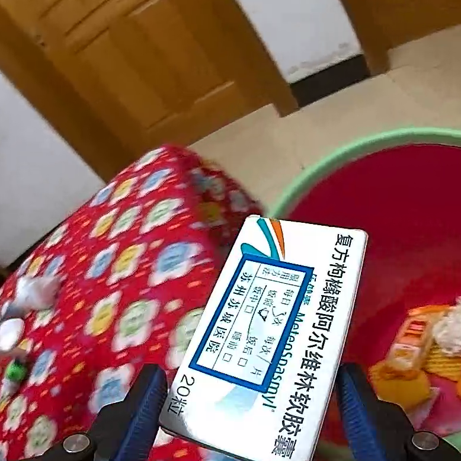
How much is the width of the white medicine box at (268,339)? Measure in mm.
47 mm, roughly.
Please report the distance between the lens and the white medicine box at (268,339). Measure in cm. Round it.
Close to 11 cm.
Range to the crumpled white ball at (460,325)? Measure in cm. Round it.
Maybe 34 cm.
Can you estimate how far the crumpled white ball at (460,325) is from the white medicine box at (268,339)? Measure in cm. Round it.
It comes to 31 cm.
